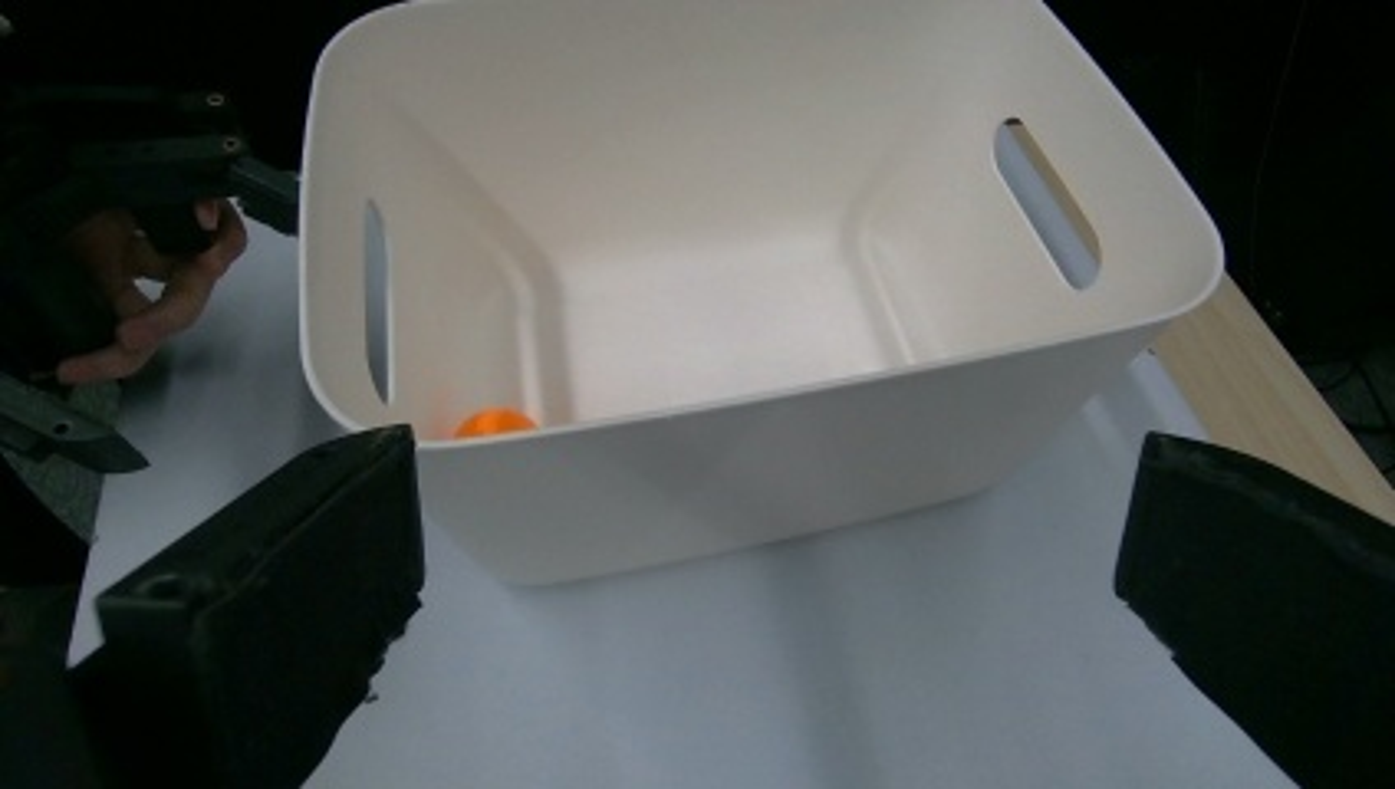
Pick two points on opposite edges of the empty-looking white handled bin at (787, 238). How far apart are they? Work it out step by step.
True span ≈ 25.0 cm
Edge pixels: (304, 290), (1209, 290)
Apparent span = 1209 - 304 = 905 px
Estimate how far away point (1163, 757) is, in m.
0.27
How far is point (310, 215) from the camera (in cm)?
19.9
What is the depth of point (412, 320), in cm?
27.5
